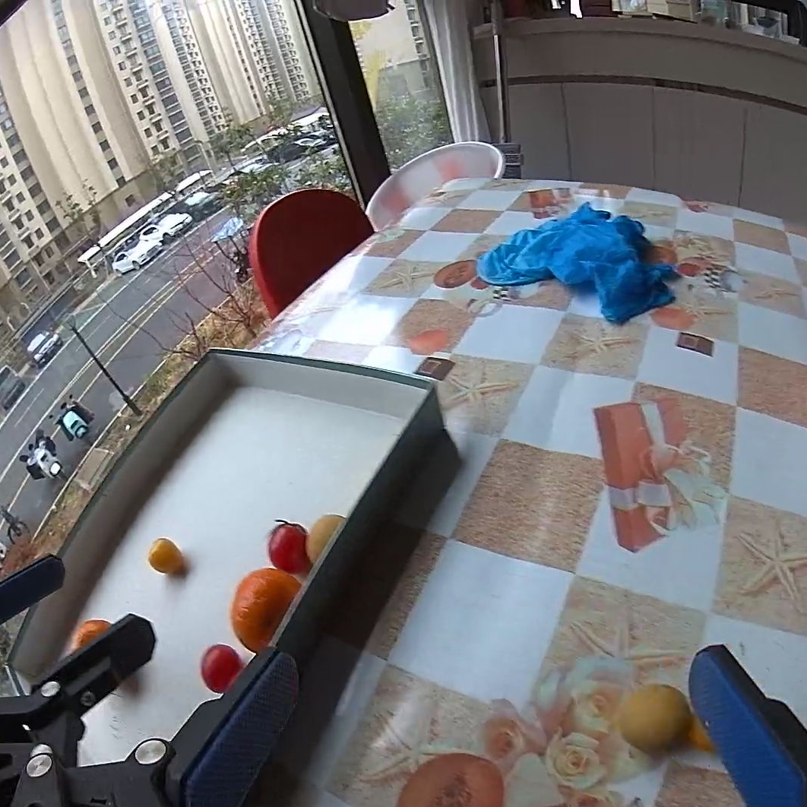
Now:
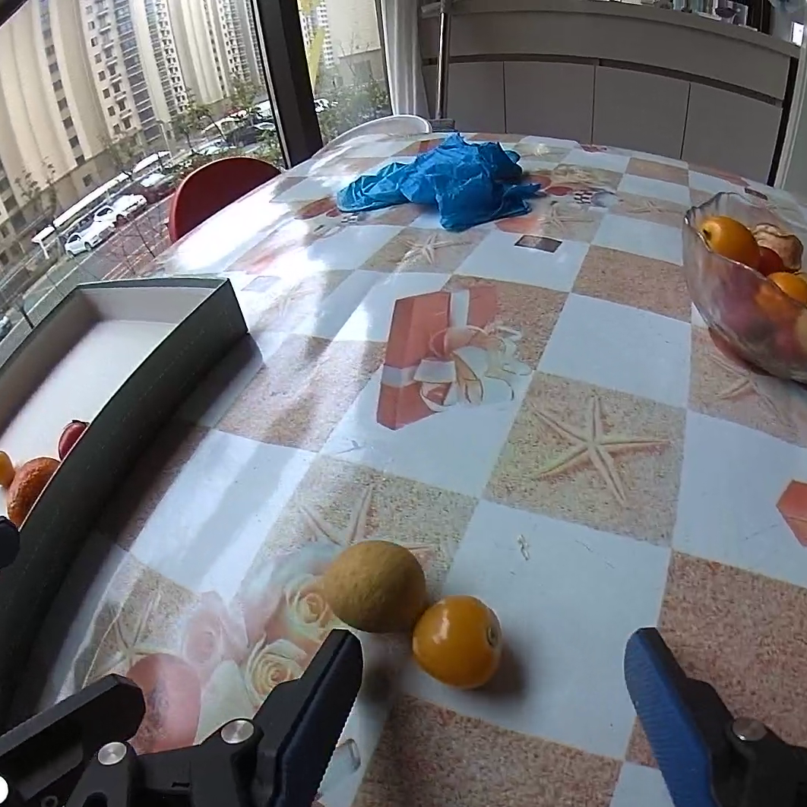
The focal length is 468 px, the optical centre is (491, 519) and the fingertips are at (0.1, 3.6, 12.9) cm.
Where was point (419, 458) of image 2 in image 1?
[659, 579]
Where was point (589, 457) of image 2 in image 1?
[776, 573]
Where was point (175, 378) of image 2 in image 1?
[395, 487]
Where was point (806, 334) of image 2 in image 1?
out of view
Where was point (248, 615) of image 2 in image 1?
[542, 717]
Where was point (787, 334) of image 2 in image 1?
out of view
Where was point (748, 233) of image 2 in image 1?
out of view
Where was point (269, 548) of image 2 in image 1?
[551, 660]
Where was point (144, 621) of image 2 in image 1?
[426, 725]
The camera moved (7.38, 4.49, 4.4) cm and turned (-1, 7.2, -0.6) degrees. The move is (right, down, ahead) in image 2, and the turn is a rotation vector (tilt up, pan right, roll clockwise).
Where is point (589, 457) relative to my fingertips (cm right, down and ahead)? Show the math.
Same point in image 1: (776, 573)
Lens distortion: too large to triangulate
Depth by eye ≈ 15.8 cm
Right of the camera = (x - centre x) · depth / focal length = (589 - 491) · 15.8 / 468 = 3.3 cm
Down from the camera = (y - centre y) · depth / focal length = (457 - 519) · 15.8 / 468 = -2.1 cm
From the fingertips = (right, down, depth) - fingertips = (3.3, -2.1, 15.8) - (0.1, 3.6, 12.9) = (3.2, -5.7, 2.9) cm
Is that point where the fingertips would close? no
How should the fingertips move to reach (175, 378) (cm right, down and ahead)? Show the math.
Same point in image 1: (395, 487)
Lens distortion: too large to triangulate
Depth by eye ≈ 17.7 cm
Right of the camera ≈ -14.9 cm
Down from the camera ≈ -6.6 cm
From the fingertips = (right, down, depth) - fingertips = (-14.9, -6.6, 17.7) - (0.1, 3.6, 12.9) = (-15.0, -10.2, 4.8) cm
Is that point where the fingertips would close? no
